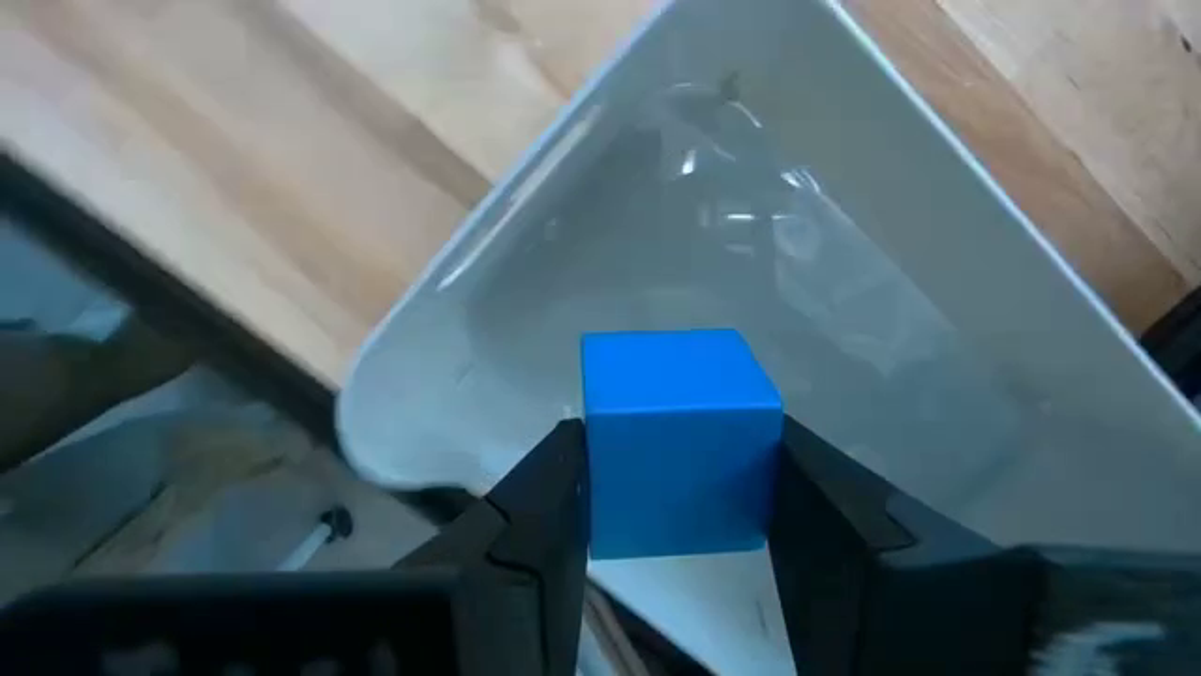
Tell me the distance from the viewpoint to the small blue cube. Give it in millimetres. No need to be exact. 95
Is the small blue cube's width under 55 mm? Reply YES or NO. YES
